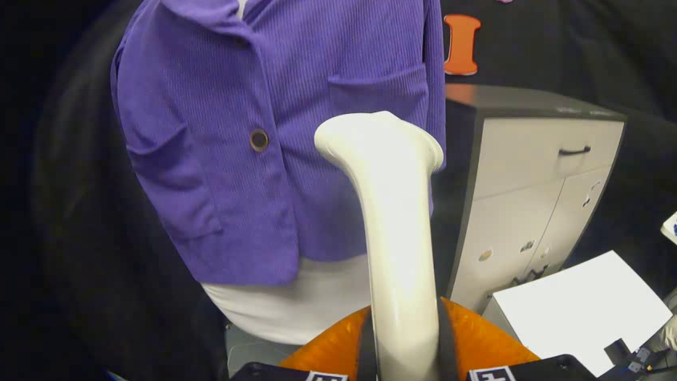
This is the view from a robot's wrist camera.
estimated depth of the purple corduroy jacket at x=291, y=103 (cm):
26.7
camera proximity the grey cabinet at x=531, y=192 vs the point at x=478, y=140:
point at x=478, y=140
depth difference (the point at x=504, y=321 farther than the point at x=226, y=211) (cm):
12.2
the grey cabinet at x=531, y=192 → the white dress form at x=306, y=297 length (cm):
46.8
